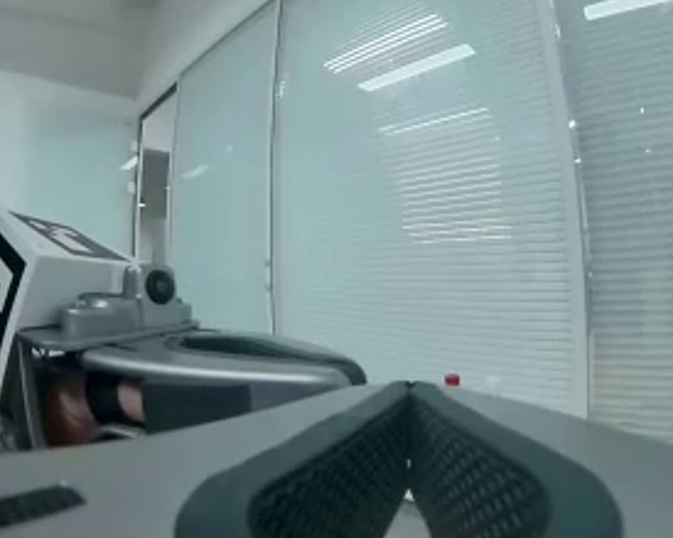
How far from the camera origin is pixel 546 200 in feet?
2.466

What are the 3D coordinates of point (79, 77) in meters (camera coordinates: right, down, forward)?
(-2.163, -1.438, 2.560)

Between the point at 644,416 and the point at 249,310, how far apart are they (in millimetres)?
1446

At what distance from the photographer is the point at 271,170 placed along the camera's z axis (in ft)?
4.882

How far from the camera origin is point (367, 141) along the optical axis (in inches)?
44.67

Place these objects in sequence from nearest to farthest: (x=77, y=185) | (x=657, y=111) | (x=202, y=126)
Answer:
1. (x=657, y=111)
2. (x=202, y=126)
3. (x=77, y=185)

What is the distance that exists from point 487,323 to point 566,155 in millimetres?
454

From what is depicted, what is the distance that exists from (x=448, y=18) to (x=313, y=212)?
0.793 meters

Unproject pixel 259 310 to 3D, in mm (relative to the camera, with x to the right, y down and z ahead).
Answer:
(-323, 176, 1585)

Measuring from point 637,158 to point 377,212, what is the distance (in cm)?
73.1

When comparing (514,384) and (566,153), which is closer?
(566,153)

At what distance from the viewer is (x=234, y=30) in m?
1.764

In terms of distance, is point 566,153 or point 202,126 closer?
point 566,153

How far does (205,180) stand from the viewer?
1926 millimetres

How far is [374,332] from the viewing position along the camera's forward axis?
3.803ft

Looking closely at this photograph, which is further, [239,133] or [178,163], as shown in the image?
[178,163]

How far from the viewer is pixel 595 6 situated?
59.6cm

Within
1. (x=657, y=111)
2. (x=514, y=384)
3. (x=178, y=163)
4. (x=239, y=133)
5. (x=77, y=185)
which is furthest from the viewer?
(x=77, y=185)

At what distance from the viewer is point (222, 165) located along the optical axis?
1.793 m

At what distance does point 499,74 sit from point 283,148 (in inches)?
35.51

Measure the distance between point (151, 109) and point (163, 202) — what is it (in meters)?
0.766

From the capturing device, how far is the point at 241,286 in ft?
5.506

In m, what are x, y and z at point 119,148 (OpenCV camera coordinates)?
(-1.823, -0.916, 2.827)
